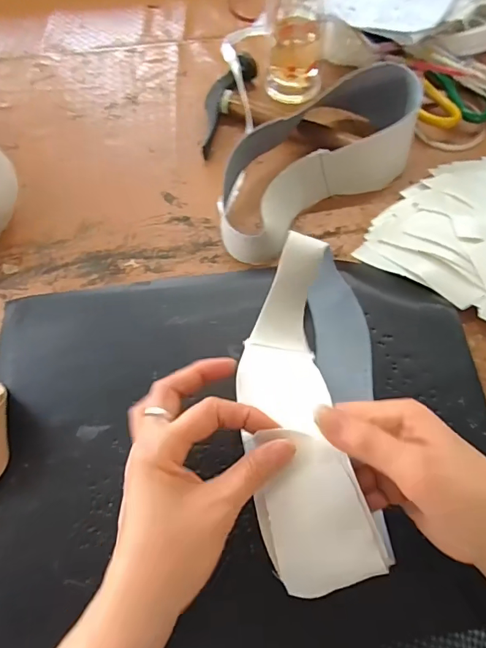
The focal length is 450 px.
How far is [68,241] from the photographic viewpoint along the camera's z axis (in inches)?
19.16

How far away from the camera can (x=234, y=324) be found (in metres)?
0.419

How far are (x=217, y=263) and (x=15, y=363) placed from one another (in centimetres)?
21.1

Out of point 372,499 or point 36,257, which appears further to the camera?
point 36,257

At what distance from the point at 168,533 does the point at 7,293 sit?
13.09 inches

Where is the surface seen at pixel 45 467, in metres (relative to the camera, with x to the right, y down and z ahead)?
(-0.160, 0.116, 0.364)

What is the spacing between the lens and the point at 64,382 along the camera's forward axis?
39.4 centimetres

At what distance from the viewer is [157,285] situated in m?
0.440

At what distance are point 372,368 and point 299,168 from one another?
21.5 centimetres

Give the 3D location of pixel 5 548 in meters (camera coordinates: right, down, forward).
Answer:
(-0.179, 0.169, 0.336)

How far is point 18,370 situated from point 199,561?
0.833 feet

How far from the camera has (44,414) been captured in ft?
1.258

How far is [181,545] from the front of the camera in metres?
0.232

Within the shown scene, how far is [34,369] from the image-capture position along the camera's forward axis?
1.308 feet

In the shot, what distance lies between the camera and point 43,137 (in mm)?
554

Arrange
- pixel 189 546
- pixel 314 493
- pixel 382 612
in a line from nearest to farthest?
1. pixel 189 546
2. pixel 314 493
3. pixel 382 612

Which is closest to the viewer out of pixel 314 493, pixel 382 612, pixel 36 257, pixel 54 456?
pixel 314 493

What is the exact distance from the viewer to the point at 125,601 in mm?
220

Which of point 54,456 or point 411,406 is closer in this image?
point 411,406

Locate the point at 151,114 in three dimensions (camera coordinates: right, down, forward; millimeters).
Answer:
(-111, -254, 563)

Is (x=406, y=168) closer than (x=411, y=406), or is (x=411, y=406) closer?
(x=411, y=406)

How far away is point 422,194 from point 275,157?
17.0cm

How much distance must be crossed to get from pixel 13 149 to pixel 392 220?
0.441 metres
